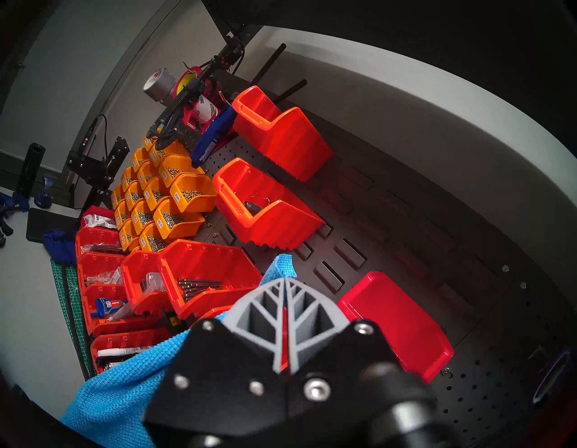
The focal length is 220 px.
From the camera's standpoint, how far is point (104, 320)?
1.307 feet

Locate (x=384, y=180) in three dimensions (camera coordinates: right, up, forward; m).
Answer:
(0.160, 0.066, 0.341)

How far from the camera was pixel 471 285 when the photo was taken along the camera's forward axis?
25.3cm

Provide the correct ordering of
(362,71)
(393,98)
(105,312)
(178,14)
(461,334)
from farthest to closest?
(178,14) → (362,71) → (393,98) → (105,312) → (461,334)

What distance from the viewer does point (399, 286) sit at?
297mm

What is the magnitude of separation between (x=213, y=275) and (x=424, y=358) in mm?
356

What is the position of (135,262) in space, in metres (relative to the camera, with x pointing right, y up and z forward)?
(-0.283, -0.076, 0.390)

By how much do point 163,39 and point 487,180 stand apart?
2099mm

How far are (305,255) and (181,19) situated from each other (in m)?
1.979

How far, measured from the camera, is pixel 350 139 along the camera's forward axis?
38.7 cm

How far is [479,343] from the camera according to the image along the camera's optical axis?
23.0 centimetres

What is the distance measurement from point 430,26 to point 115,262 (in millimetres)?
803

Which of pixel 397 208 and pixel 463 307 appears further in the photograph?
pixel 397 208

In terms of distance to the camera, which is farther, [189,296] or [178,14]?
[178,14]

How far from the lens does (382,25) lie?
302 mm

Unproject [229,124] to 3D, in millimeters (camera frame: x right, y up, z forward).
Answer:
(-104, 185, 406)

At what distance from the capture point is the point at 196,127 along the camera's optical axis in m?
0.520

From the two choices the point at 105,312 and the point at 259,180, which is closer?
the point at 259,180

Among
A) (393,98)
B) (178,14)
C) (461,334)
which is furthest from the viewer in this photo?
(178,14)

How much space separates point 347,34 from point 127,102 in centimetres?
171.5

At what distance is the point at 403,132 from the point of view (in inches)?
17.73

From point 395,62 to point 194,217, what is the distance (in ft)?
2.064

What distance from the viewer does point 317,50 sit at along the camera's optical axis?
2.014ft
